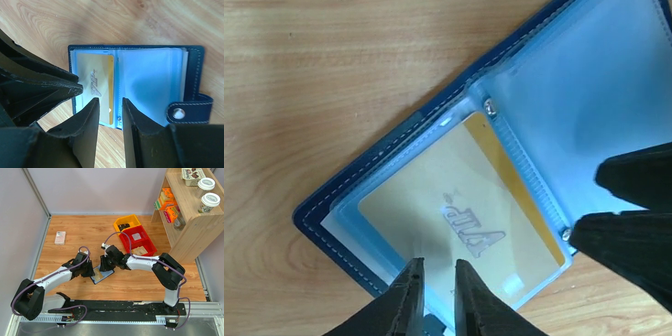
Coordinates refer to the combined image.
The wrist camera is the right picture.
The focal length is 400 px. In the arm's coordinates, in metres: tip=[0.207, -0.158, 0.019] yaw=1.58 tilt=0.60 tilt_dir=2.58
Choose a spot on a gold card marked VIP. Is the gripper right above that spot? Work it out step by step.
Gold card marked VIP: pixel (459, 216)
Where the gripper would land: (429, 254)
Error right in the image ≈ 0.011 m
Error up in the image ≈ 0.016 m
Image right, in the arm's axes = (cos(yaw), sin(yaw)) = (cos(1.58), sin(1.58)) = (-0.009, 1.000)
Image up, in the arm's axes = (-sin(yaw), cos(yaw)) = (-1.000, -0.009)
Move = error right × image right + error up × image up = 0.011 × (-0.009, 1.000) + 0.016 × (-1.000, -0.009) = (-0.016, 0.011) m
Target = tip + move = (0.207, -0.158) + (-0.016, 0.011) = (0.191, -0.147) m
Distance to move = √((-0.016)² + 0.011²) = 0.019 m
Lined up (within 0.02 m)? 0.019 < 0.02, so yes
